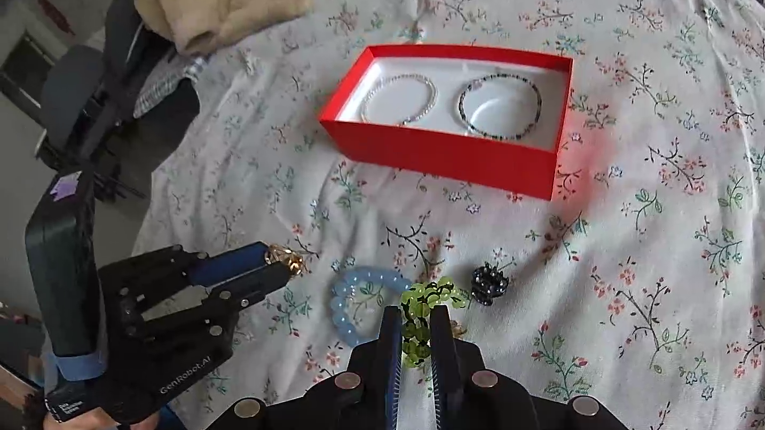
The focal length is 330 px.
- What's the black beaded ball's width? Tell me briefly.
- It's about 2.4 cm across.
- I'd like the distance from the camera to the red box. Tell me briefly.
- Looks like 20.1 cm.
